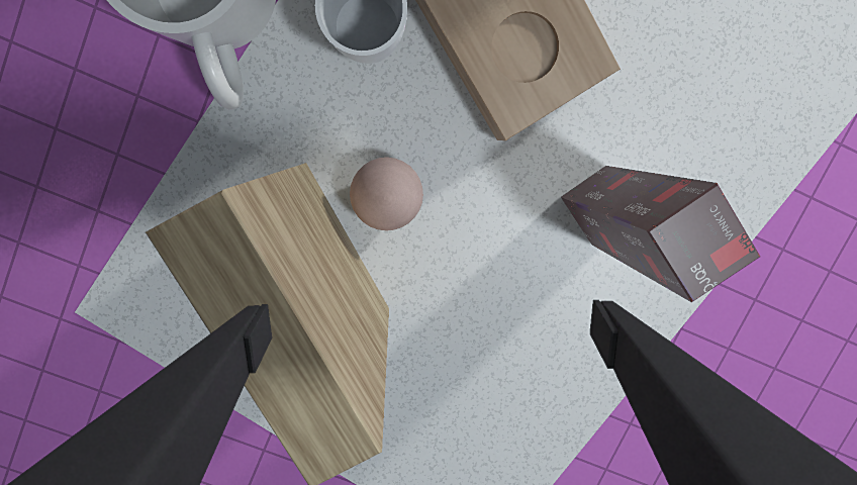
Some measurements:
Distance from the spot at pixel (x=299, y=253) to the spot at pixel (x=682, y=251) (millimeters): 158 mm
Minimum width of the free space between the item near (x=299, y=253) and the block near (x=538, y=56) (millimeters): 107 mm
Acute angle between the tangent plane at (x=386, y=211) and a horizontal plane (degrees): 22°
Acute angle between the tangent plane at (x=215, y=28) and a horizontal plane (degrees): 89°
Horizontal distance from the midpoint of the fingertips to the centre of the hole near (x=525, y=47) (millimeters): 119 mm
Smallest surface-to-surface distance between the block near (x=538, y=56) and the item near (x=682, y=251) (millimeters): 50 mm
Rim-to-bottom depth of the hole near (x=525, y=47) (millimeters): 4 mm
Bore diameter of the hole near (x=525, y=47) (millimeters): 38 mm
